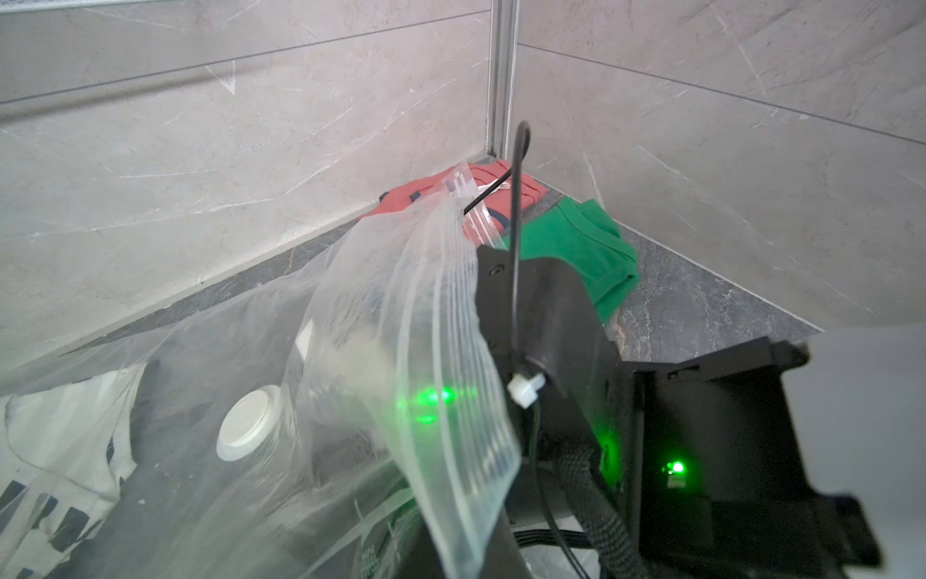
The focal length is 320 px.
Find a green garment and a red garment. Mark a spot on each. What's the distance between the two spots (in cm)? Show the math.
Green garment: at (574, 234), depth: about 49.5 cm
Red garment: at (400, 194), depth: about 56.1 cm
Offset across the image: about 28.7 cm
Depth offset = 56.1 - 49.5 = 6.6 cm
Distance = sqrt(offset across the image^2 + depth offset^2) = sqrt(28.7^2 + 6.6^2) = 29.4 cm
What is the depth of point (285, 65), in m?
0.416
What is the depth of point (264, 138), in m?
0.440
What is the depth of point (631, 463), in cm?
11.1
